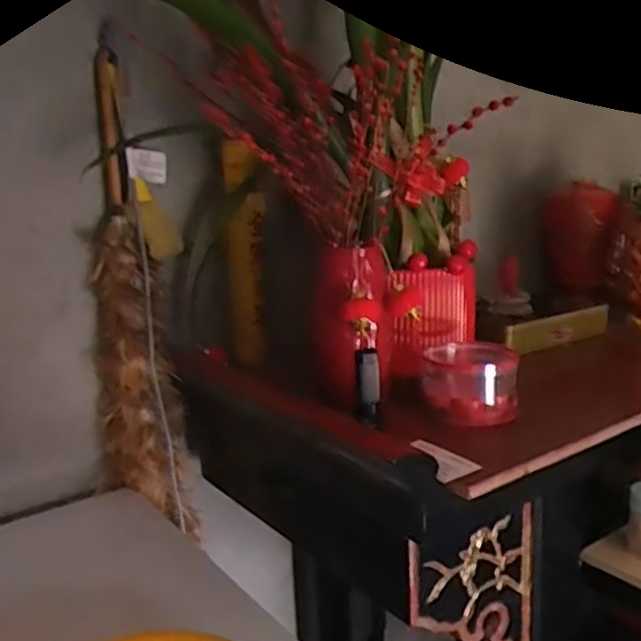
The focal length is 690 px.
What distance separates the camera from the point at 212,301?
1096 millimetres

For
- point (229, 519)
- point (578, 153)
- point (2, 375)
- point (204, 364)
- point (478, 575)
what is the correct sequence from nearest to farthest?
point (478, 575) → point (2, 375) → point (204, 364) → point (229, 519) → point (578, 153)

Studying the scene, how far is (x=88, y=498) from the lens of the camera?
965 mm

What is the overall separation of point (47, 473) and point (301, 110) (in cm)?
68.4

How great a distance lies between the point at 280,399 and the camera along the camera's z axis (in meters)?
1.15

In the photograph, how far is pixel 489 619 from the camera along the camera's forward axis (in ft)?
2.50

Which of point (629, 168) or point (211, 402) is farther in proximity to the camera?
point (629, 168)

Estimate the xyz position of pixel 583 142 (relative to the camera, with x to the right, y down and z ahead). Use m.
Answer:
(0.613, -0.415, 1.594)

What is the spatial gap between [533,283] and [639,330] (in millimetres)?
254

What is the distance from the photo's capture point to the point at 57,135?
1.11 m

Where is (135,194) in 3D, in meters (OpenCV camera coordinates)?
(-0.256, -0.174, 0.947)

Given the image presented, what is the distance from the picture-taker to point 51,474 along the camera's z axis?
108.5 centimetres

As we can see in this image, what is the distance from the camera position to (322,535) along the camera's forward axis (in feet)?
3.92

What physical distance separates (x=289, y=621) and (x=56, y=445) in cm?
55.9

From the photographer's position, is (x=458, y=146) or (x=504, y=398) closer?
(x=504, y=398)

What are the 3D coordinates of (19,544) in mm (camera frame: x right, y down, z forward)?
(-418, 311, 954)

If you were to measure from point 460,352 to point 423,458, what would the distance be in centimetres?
26.9

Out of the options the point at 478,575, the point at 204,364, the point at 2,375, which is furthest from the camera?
the point at 204,364

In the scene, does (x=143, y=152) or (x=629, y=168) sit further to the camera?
(x=629, y=168)

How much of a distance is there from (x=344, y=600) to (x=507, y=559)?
0.53 metres

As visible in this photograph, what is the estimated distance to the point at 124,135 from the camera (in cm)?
94.7

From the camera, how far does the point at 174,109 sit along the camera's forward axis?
1.00 metres

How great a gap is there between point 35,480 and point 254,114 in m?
0.67
